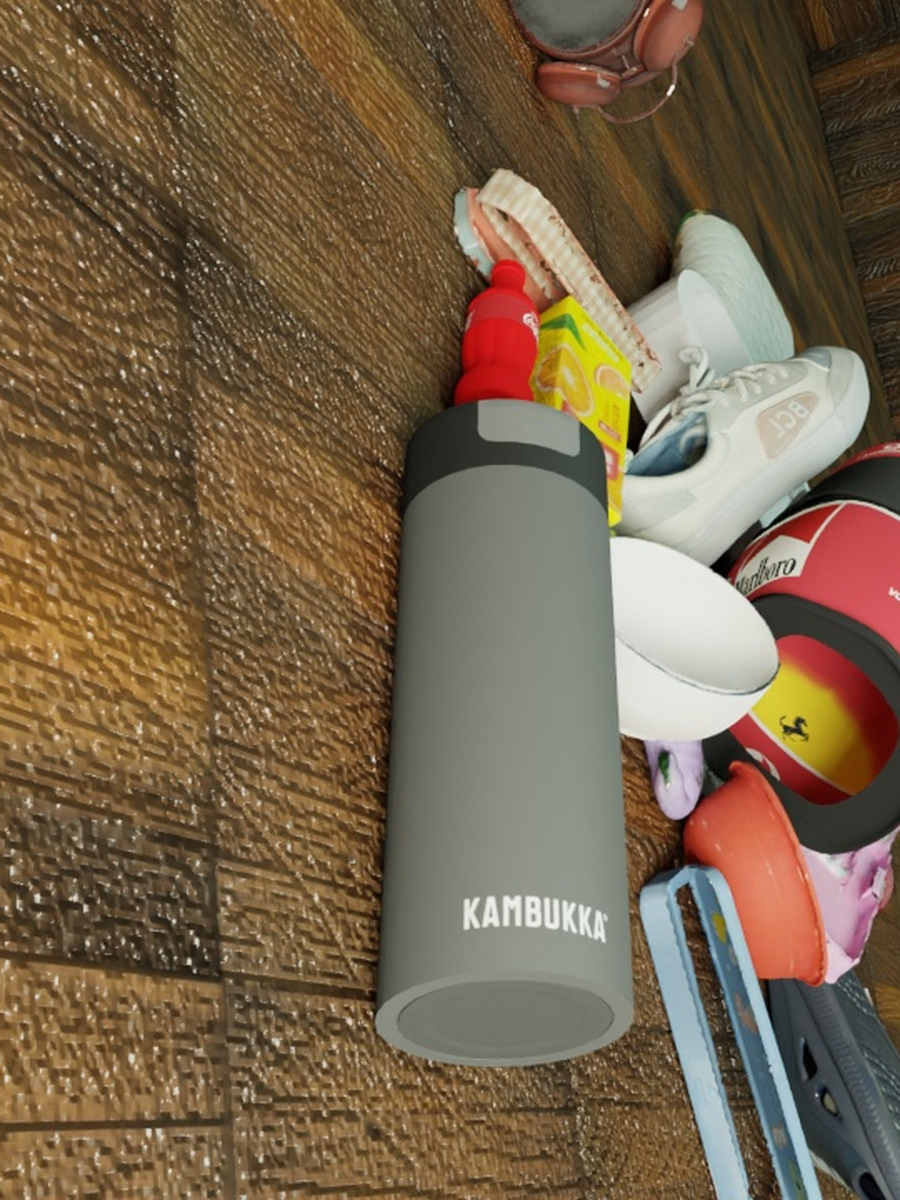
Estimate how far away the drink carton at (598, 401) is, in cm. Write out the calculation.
Edges: (570, 295), (612, 527)
Physical size parallel to the image plane ~ 12.0 cm
Apparent size = sqrt((612 - 570)**2 + (527 - 295)**2) = 236 px
Focal length ~ 1530 px
Distance from the camera = focal length * physical size / apparent size = 1530 * 12.0 / 236 = 77.8 cm
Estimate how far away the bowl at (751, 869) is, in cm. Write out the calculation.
Edges: (710, 793), (824, 982)
Physical size parallel to the image plane ~ 12.2 cm
Apparent size = sqrt((824 - 710)**2 + (982 - 793)**2) = 221 px
Distance from the camera = focal length * physical size / apparent size = 1530 * 12.2 / 221 = 84.5 cm
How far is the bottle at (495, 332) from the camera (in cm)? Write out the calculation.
Edges: (508, 260), (492, 399)
Physical size parallel to the image plane ~ 6.8 cm
Apparent size = sqrt((508 - 492)**2 + (399 - 260)**2) = 140 px
Distance from the camera = focal length * physical size / apparent size = 1530 * 6.8 / 140 = 74.3 cm
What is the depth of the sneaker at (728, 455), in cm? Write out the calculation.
Edges: (626, 536), (850, 349)
Physical size parallel to the image plane ~ 17.7 cm
Apparent size = sqrt((850 - 626)**2 + (536 - 349)**2) = 292 px
Distance from the camera = focal length * physical size / apparent size = 1530 * 17.7 / 292 = 92.7 cm
